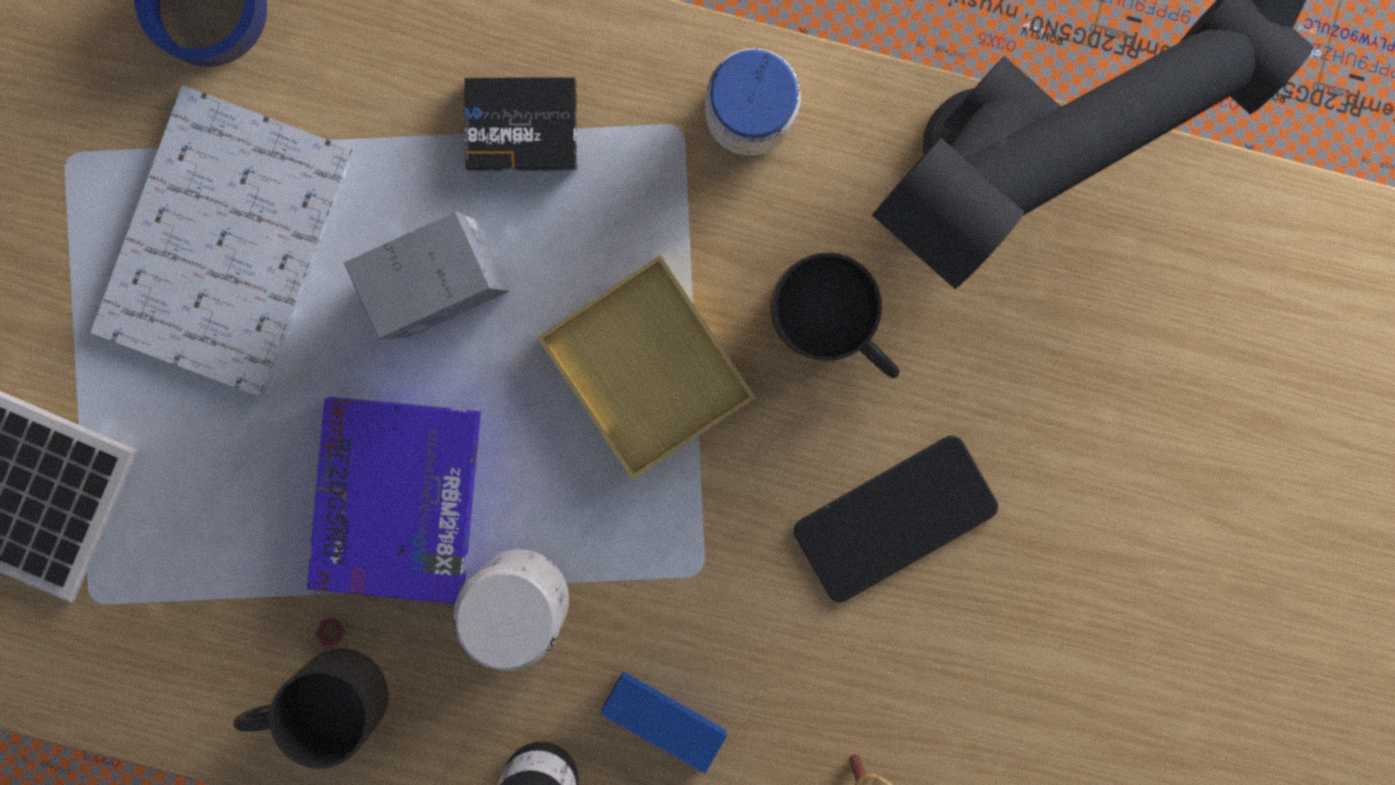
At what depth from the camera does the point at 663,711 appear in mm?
1770

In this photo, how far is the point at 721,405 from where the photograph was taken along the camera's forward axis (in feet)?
5.868

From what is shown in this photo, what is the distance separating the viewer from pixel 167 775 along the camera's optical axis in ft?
8.012

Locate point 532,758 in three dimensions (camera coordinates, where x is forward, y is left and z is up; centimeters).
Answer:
(172.9, 12.6, -27.9)

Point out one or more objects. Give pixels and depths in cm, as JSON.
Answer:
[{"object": "phone", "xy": [896, 518], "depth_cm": 178.6}, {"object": "nut", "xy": [323, 638], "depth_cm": 178.9}]

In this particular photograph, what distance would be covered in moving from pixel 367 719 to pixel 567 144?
0.464 metres

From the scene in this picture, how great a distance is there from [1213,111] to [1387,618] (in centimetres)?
78.6

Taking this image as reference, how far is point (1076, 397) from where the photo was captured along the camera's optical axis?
5.878ft

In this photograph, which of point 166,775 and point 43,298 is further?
point 166,775

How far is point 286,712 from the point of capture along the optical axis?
1745 mm

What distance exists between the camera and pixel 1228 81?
153.6cm

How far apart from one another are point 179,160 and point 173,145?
13 mm

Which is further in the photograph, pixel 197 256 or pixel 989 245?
pixel 197 256

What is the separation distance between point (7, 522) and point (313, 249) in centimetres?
32.1

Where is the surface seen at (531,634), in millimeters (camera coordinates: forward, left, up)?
(1660, 121, -177)

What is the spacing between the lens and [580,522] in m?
1.794

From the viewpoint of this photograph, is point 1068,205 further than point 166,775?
No

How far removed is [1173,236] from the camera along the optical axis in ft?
5.865
